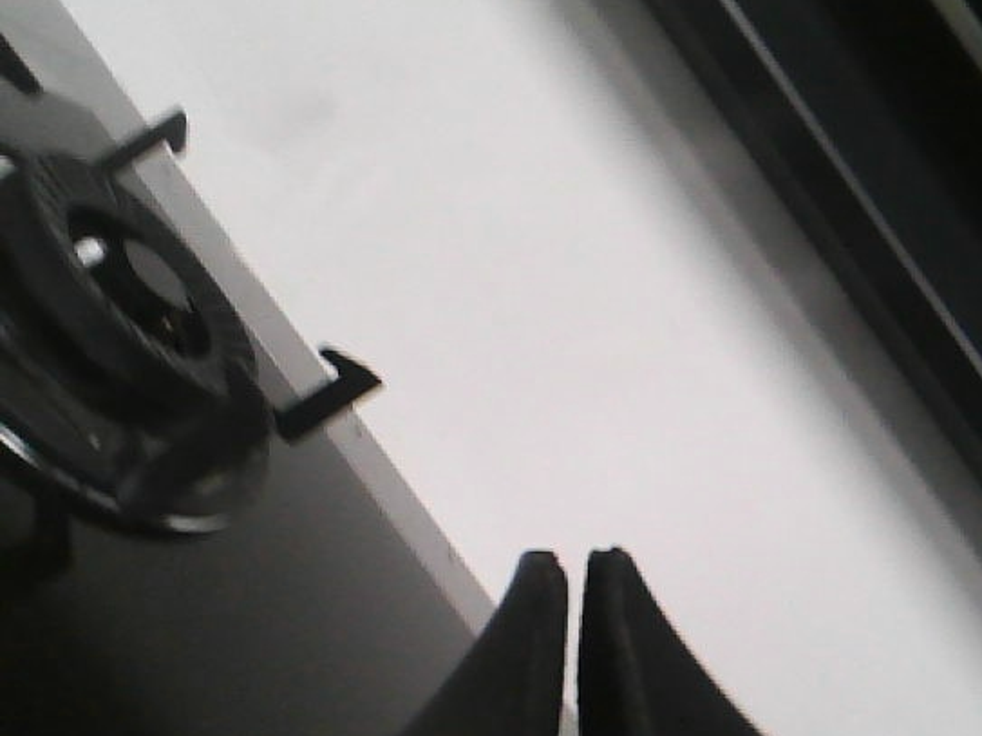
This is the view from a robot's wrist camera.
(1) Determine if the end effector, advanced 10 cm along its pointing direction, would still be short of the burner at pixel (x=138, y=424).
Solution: yes
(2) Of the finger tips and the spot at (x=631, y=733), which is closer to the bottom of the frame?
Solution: the spot at (x=631, y=733)
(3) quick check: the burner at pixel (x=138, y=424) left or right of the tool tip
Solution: left
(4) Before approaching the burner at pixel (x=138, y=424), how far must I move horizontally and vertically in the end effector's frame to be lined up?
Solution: left 14.0 cm, then down 4.9 cm
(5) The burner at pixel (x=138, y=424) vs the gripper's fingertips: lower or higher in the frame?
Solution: higher
